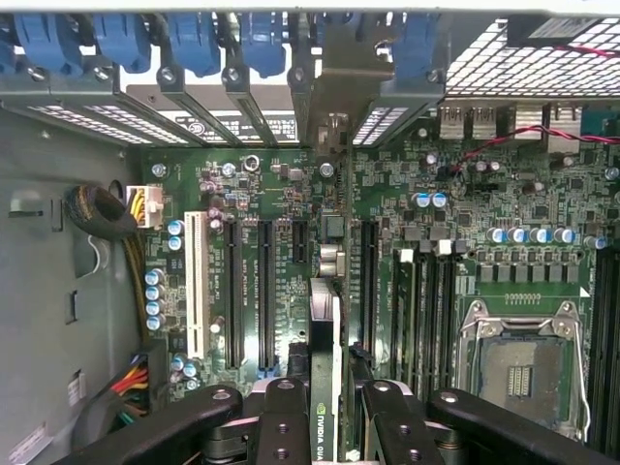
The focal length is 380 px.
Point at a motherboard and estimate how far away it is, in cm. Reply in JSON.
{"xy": [457, 263], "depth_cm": 23.0}
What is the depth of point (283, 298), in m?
0.23
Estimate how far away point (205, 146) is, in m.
0.23
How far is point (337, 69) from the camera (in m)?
0.11
